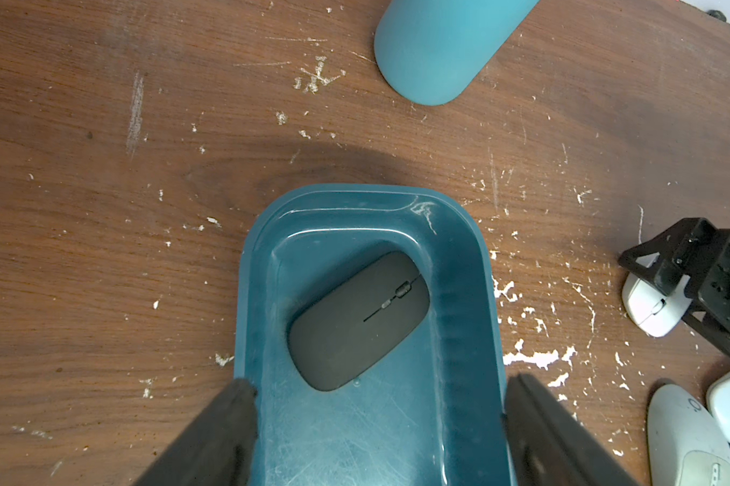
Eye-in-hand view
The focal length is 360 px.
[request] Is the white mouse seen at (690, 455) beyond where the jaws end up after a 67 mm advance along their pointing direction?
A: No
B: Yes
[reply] B
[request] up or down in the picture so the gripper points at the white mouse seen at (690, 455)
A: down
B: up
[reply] A
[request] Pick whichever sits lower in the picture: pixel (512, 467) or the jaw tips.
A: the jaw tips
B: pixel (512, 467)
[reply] B
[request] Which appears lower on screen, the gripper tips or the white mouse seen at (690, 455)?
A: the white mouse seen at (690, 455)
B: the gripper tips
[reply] A
